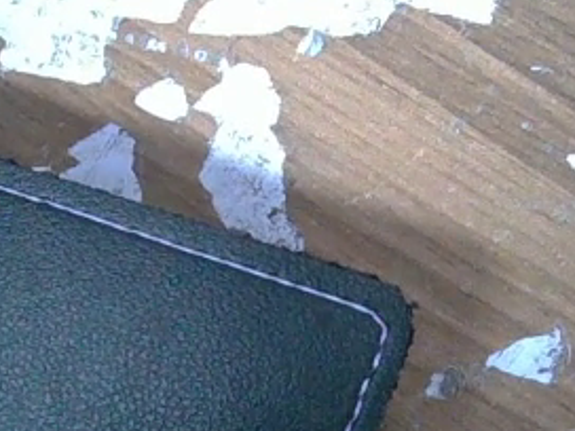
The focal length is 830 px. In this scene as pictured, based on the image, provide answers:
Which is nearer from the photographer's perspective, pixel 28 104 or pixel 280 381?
pixel 280 381

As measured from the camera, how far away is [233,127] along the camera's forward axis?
0.12 metres

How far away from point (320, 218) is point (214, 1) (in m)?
0.04

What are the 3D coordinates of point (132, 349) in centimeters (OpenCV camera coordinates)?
(-1.9, 1.6, 9.7)

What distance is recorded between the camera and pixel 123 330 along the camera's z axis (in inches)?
3.83

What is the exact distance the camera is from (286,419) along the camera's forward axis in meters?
0.09

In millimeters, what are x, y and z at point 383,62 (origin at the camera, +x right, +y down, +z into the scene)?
(13, -21, 119)

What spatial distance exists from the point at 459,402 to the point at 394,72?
4.5cm

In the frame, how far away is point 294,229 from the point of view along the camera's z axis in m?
0.12

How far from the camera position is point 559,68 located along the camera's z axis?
4.54 inches

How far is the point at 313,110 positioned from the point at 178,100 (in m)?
0.02

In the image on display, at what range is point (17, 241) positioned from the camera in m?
0.10

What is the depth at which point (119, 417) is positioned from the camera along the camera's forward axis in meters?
0.10

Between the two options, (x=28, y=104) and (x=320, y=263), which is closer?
(x=320, y=263)

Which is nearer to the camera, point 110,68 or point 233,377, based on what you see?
point 233,377

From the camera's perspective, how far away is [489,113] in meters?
0.12

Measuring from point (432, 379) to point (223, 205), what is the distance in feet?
0.12

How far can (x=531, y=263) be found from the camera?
0.369ft

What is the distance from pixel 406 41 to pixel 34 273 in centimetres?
5.9

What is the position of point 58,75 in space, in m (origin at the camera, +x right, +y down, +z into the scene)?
(-0.035, -0.022, 0.126)
